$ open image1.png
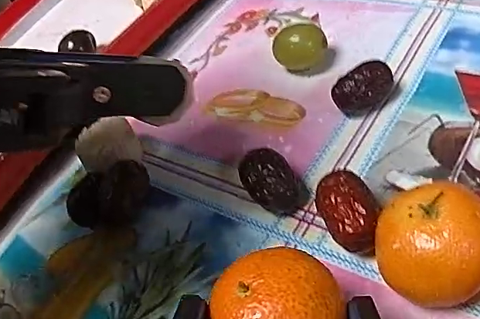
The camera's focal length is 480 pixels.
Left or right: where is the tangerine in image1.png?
right
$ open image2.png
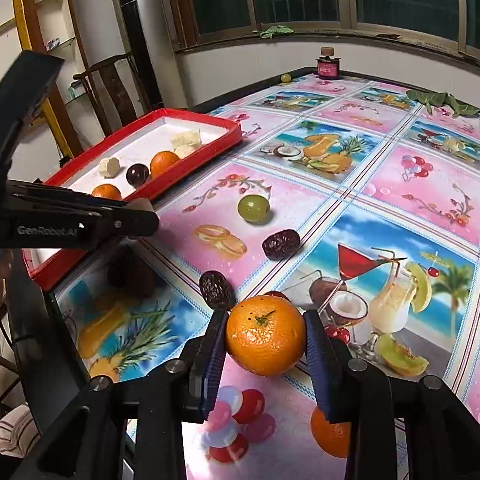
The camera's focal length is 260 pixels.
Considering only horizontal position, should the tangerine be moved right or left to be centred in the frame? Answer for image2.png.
right
